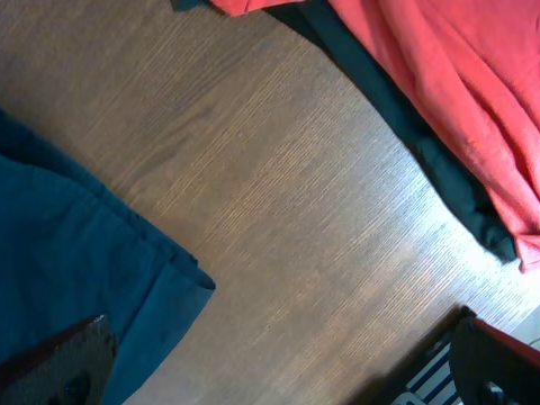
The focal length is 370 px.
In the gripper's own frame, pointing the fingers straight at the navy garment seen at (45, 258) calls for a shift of 22.5 cm left and 12.0 cm down.
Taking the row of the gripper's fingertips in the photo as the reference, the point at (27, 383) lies below it.
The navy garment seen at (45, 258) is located 33.4 cm from the end effector's fingertips.
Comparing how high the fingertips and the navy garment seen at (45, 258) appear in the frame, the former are lower.
